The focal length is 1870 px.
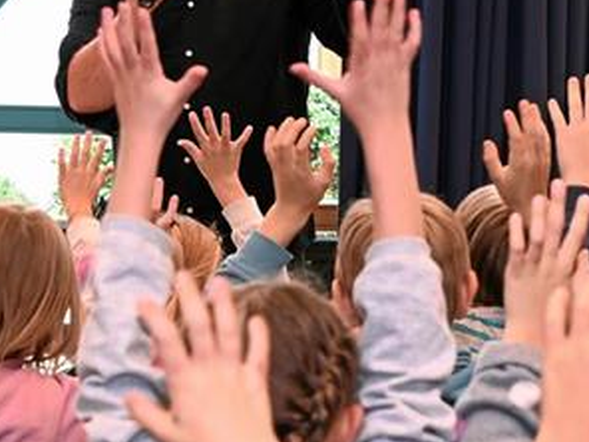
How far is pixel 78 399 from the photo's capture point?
5.54ft

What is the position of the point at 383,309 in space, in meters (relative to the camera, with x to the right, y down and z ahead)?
(0.08, 0.08, 1.69)

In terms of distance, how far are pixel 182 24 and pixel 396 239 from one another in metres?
2.25

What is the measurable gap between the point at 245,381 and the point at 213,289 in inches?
3.7

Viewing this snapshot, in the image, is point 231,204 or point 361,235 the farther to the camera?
point 231,204

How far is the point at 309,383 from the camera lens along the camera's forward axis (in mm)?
1559

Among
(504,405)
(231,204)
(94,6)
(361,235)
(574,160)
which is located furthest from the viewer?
(94,6)

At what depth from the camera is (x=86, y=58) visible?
359cm

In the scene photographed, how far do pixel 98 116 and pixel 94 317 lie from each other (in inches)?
81.6

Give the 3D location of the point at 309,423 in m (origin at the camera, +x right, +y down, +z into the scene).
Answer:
(0.01, 0.17, 1.55)

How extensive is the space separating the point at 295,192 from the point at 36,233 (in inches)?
15.6

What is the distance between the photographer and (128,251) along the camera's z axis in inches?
67.8

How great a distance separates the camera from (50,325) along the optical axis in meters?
2.30

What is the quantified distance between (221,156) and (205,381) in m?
1.82

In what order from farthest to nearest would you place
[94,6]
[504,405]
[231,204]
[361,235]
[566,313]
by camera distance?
1. [94,6]
2. [231,204]
3. [361,235]
4. [504,405]
5. [566,313]

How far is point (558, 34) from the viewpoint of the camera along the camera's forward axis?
17.2ft

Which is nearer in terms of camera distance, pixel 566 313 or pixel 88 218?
pixel 566 313

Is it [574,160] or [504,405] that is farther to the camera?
[574,160]

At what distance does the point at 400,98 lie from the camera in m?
1.81

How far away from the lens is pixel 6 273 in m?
2.28

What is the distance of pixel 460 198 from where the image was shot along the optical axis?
5.20 metres

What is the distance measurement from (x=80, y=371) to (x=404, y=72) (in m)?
0.42

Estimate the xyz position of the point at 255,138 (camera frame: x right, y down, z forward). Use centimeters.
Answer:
(-8, -17, 388)
